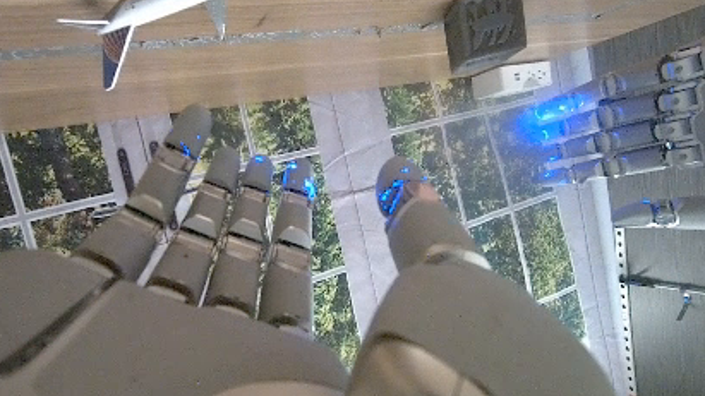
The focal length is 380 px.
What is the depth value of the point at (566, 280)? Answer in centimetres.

about 92.4 centimetres

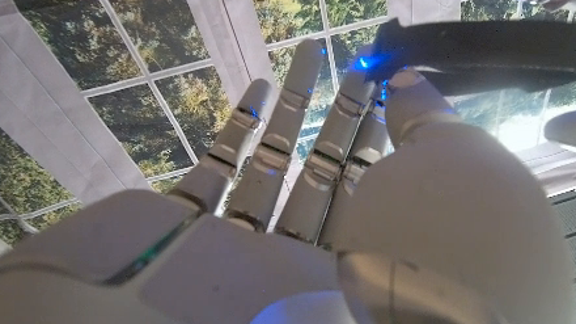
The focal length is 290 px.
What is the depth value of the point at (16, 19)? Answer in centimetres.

about 50.5 centimetres

